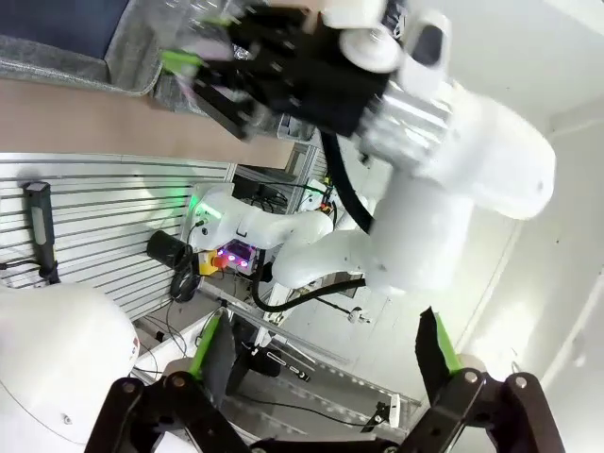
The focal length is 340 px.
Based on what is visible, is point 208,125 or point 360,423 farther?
point 360,423

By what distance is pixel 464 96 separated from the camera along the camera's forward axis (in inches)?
8.80

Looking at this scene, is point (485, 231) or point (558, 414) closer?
point (558, 414)

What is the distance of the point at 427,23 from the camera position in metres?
0.196

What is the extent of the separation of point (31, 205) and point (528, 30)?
9.230 ft

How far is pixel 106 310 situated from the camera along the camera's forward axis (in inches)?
10.60

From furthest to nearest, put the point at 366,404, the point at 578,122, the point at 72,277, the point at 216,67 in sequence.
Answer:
the point at 366,404
the point at 578,122
the point at 72,277
the point at 216,67

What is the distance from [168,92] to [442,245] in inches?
17.33

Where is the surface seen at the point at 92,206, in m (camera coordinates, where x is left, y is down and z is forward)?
(0.440, -0.052, 0.615)

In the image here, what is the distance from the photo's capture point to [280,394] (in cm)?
354.0

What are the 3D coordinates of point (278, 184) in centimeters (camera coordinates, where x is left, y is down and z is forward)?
(16.3, -29.4, 214.3)

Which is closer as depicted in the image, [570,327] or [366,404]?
[570,327]

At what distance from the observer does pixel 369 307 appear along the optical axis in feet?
12.944

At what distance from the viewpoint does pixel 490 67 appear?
2.736 m

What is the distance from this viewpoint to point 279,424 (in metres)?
3.085

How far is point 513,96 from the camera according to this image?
3.125m

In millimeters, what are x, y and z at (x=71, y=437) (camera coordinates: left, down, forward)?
(187, 165, 192)

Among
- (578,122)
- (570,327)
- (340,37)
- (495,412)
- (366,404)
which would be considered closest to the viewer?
(495,412)

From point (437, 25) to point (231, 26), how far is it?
0.163 m

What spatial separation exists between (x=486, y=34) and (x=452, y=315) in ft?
9.876

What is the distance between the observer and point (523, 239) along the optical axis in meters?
3.123

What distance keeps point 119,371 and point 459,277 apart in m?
3.899

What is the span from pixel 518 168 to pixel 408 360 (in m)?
4.192
